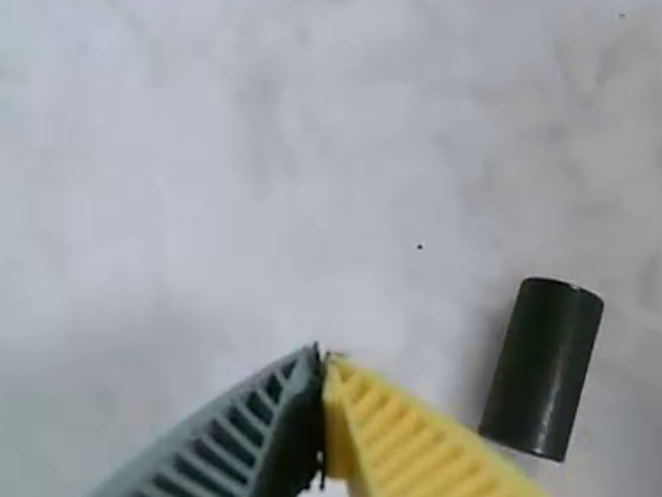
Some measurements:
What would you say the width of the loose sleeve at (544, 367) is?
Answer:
1.7 cm
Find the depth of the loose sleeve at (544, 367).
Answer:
15.4 cm
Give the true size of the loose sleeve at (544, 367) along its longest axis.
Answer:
3.4 cm
